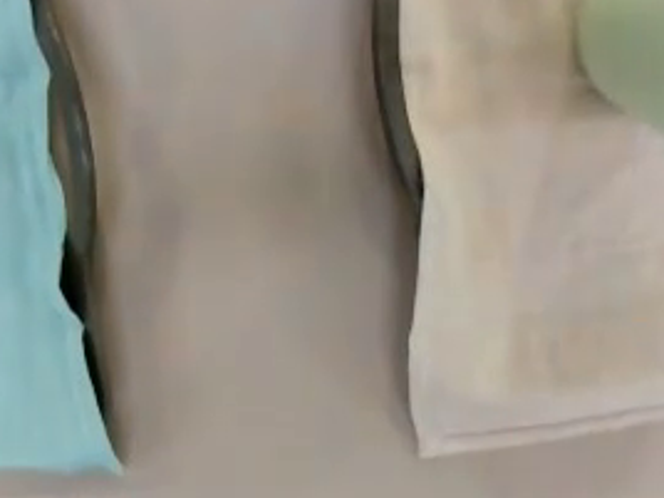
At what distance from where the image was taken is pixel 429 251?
361 millimetres

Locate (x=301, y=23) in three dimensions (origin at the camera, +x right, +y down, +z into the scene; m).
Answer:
(-0.012, -0.093, 0.362)

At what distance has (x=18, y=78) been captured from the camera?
351 mm

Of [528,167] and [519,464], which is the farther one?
[519,464]

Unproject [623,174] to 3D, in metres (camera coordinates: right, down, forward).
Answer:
(0.126, -0.033, 0.376)

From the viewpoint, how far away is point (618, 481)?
43.3 centimetres

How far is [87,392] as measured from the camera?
1.242 feet

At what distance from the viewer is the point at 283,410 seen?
41.3 centimetres

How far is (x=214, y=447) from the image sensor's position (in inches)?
16.43

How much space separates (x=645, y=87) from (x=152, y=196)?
0.21 metres

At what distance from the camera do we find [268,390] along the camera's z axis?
41.0cm

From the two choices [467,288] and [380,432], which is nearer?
[467,288]

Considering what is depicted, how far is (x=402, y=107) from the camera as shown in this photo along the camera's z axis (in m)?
0.35

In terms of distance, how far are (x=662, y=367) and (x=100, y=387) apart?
257mm

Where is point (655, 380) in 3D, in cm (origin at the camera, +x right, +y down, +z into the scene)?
(14.6, 5.7, 38.5)

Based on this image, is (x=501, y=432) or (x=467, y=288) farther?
(x=501, y=432)

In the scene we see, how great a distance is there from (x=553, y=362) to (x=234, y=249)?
0.487 feet

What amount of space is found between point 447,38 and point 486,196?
0.222 feet

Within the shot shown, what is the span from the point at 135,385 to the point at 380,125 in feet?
0.54

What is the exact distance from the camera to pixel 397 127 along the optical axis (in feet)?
1.19

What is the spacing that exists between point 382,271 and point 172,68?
0.13 meters
